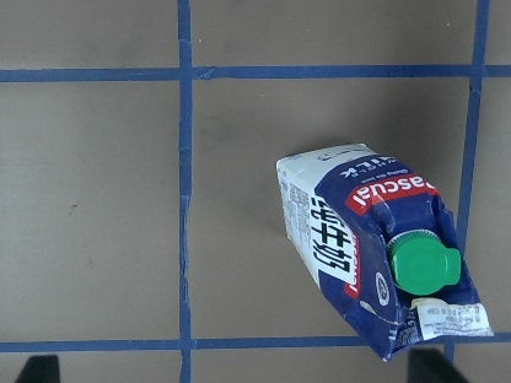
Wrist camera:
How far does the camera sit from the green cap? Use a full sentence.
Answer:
The camera sees the green cap at a depth of 0.293m.
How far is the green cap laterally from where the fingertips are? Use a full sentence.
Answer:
Measured sideways from the fingers, the position of the green cap is 0.109m to the right.
